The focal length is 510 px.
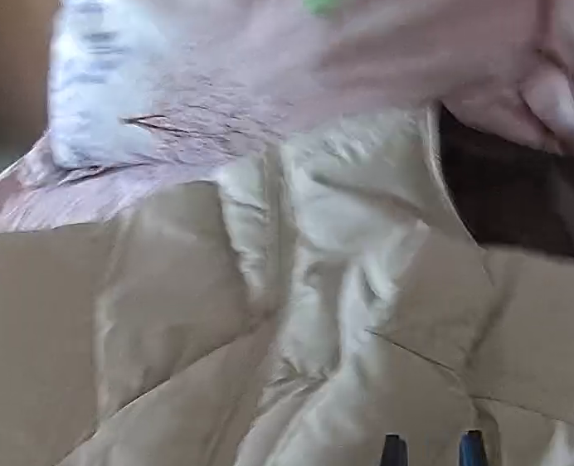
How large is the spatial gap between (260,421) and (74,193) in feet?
1.01

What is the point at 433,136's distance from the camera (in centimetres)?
24.2

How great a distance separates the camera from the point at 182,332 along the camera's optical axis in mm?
240

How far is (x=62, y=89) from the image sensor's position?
39.0cm

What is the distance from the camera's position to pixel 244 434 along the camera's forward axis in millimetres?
192

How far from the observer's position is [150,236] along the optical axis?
0.939 ft

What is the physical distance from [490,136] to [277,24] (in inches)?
5.23

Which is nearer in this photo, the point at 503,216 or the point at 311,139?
the point at 503,216

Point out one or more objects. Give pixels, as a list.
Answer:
- cream quilted puffer jacket [353,380]

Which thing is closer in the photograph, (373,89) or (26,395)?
(26,395)

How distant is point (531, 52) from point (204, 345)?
0.23 meters

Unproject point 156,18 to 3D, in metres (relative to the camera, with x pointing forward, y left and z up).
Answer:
(0.306, 0.092, 0.139)

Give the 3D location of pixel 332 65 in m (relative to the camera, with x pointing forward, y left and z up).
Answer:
(0.264, -0.020, 0.089)

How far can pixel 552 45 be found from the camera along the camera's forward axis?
0.817ft

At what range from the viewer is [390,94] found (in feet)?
0.86

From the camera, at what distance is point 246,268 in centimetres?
25.9

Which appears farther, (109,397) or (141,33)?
(141,33)

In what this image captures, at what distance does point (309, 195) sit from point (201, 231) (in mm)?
64
